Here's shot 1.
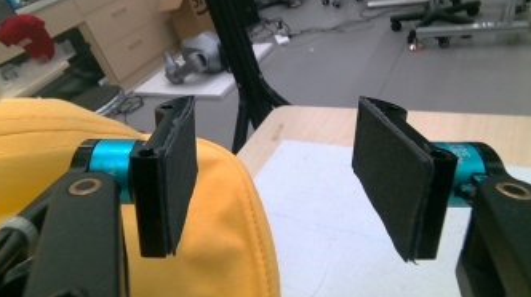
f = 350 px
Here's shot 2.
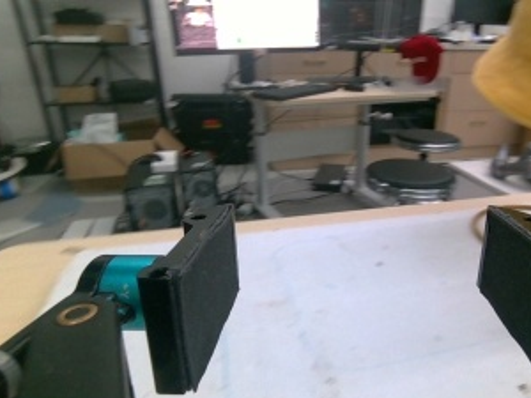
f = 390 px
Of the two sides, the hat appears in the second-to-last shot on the left.
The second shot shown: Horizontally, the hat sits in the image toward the right.
